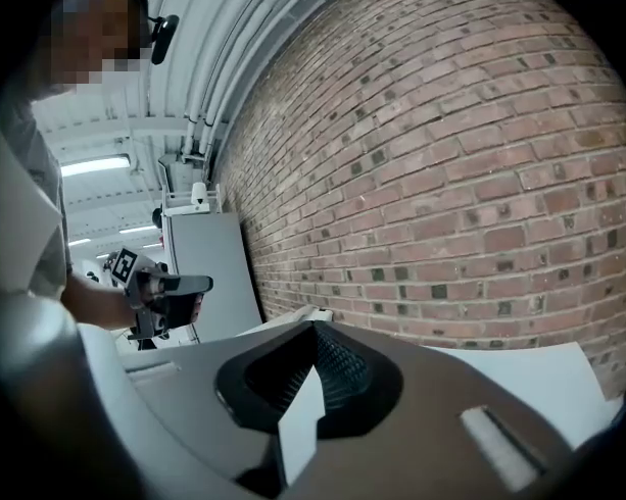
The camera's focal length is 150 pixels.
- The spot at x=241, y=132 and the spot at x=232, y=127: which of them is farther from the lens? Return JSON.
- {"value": "spot at x=232, y=127"}
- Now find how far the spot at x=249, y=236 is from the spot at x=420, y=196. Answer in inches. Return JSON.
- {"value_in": 45.9}
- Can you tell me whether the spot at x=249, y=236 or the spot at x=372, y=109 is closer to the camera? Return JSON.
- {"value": "spot at x=372, y=109"}
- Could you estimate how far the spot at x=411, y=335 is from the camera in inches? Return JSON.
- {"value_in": 16.2}
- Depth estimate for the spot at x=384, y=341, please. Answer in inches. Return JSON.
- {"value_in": 3.1}
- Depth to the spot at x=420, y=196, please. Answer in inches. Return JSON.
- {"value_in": 13.5}
